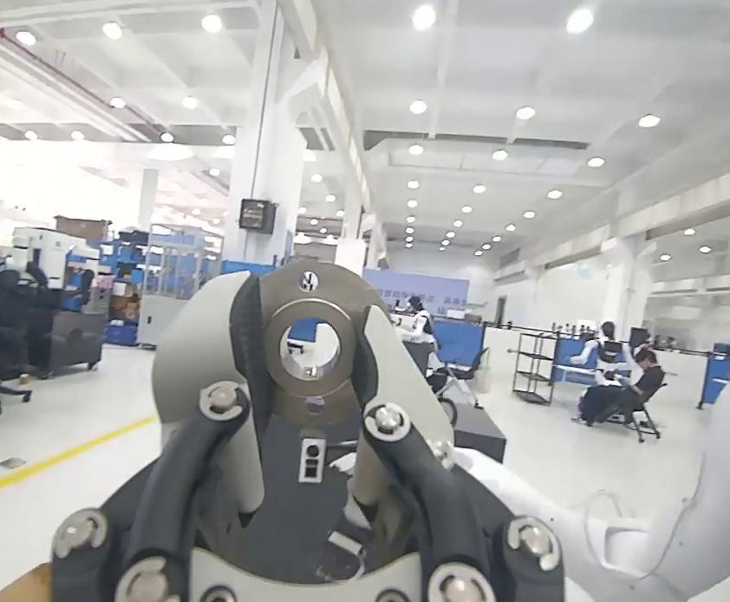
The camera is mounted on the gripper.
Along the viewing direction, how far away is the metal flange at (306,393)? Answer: 0.4 ft
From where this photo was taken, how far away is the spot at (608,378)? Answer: 18.7 ft
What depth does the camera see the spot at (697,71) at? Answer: 17.3 ft
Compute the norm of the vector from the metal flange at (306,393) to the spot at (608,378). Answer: 21.2 ft
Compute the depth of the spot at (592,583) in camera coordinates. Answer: 1.7 ft
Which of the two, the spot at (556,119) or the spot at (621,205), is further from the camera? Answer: the spot at (621,205)
